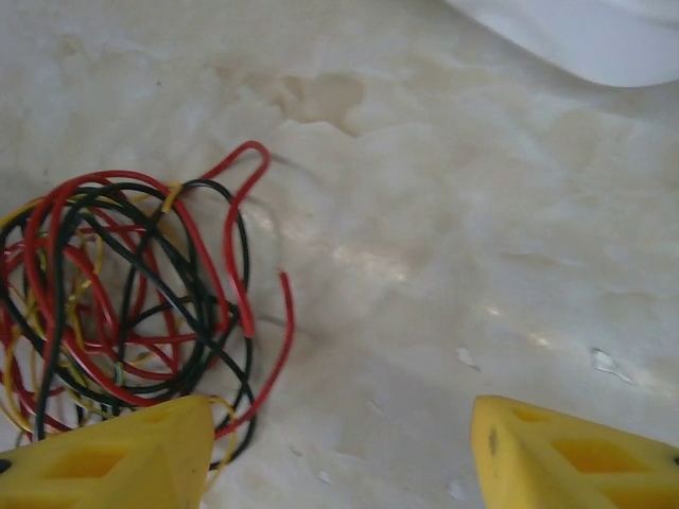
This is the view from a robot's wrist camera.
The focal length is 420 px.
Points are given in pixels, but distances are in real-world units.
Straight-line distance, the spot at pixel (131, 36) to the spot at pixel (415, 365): 216 mm.
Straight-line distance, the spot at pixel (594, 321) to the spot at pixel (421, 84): 120 mm.
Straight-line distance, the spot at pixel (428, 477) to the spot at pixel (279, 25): 212 mm.
